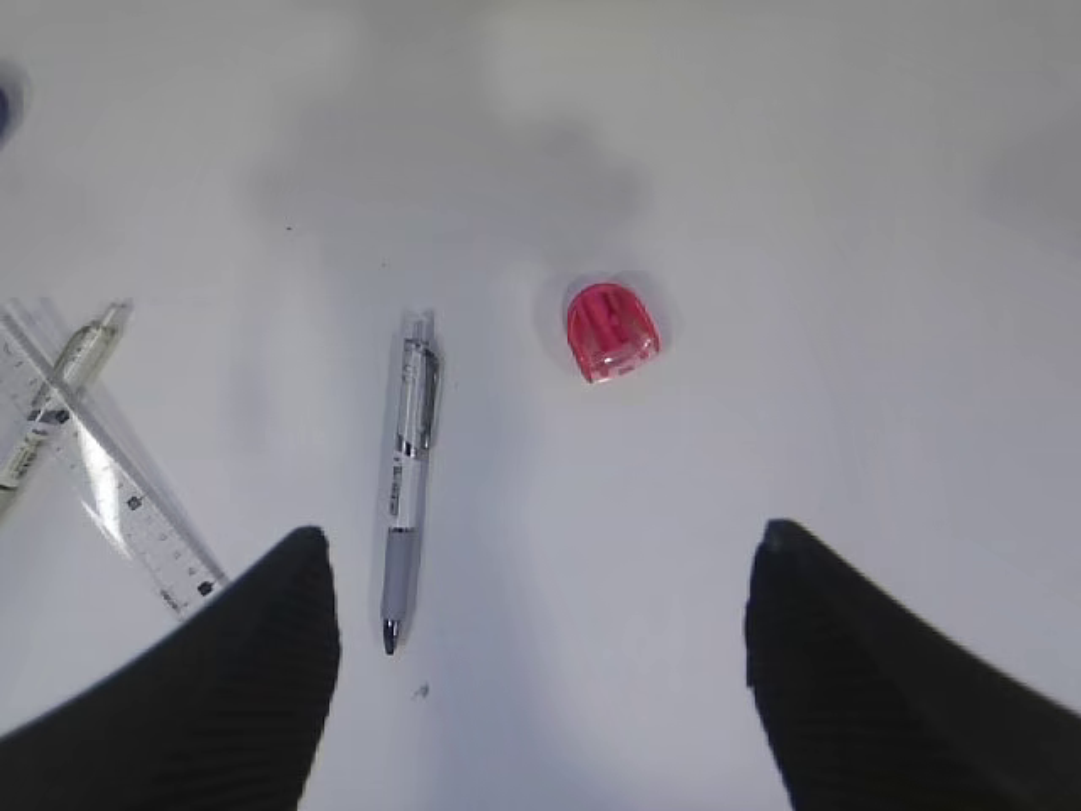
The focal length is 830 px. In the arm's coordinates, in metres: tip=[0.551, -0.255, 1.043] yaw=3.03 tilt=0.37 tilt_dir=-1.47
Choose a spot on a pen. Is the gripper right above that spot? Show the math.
Pen: pixel (418, 355)
Spot straight below the gripper: (570, 392)
Error right in the image ~ -0.067 m
Error up in the image ~ 0.018 m
Image right, in the arm's axes = (cos(yaw), sin(yaw)) = (cos(3.03), sin(3.03)) = (-0.994, 0.111)
Image up, in the arm's axes = (-sin(yaw), cos(yaw)) = (-0.111, -0.994)
Move = error right * image right + error up * image up = -0.067 * (-0.994, 0.111) + 0.018 * (-0.111, -0.994) = (0.065, -0.025) m
New position = tip + move = (0.551, -0.255) + (0.065, -0.025) = (0.616, -0.280) m
Distance to move = sqrt(0.065**2 + (-0.025)**2) = 0.070 m
Lined up (within 0.02 m)? 0.070 >= 0.02, so no
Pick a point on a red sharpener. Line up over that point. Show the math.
Red sharpener: pixel (613, 338)
Spot straight below the gripper: (570, 392)
Error right in the image ~ 0.019 m
Error up in the image ~ 0.025 m
Image right, in the arm's axes = (cos(yaw), sin(yaw)) = (cos(3.03), sin(3.03)) = (-0.994, 0.111)
Image up, in the arm's axes = (-sin(yaw), cos(yaw)) = (-0.111, -0.994)
Move = error right * image right + error up * image up = 0.019 * (-0.994, 0.111) + 0.025 * (-0.111, -0.994) = (-0.022, -0.023) m
New position = tip + move = (0.551, -0.255) + (-0.022, -0.023) = (0.529, -0.278) m
Distance to move = sqrt((-0.022)**2 + (-0.023)**2) = 0.032 m
Lined up before the move (within 0.02 m)? 0.032 >= 0.02, so no
